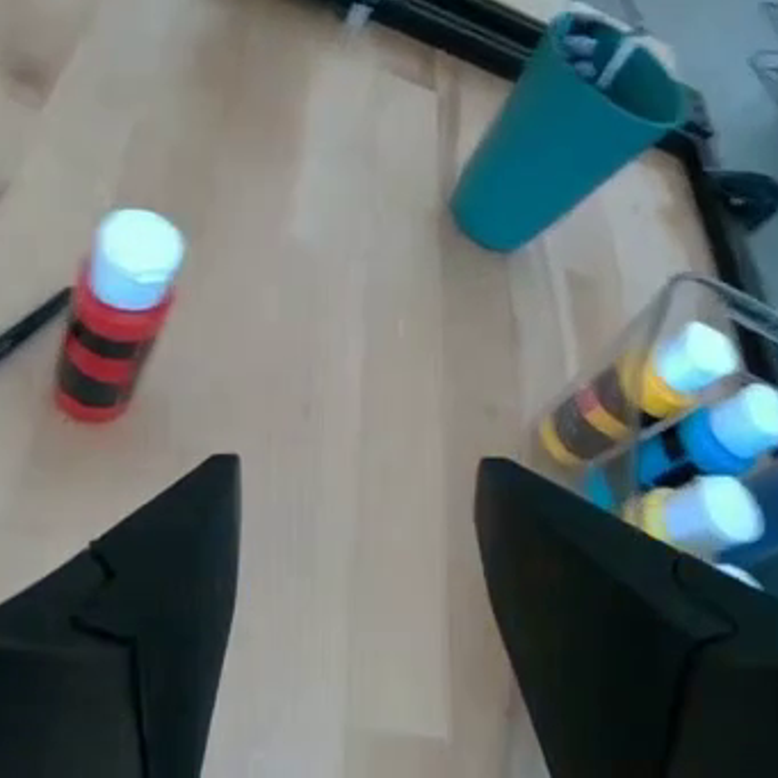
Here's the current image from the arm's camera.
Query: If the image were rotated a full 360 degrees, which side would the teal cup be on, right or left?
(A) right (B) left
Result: (A) right
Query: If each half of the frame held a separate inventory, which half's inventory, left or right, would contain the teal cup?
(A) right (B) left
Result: (A) right
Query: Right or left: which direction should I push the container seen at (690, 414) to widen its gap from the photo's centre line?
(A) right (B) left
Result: (A) right
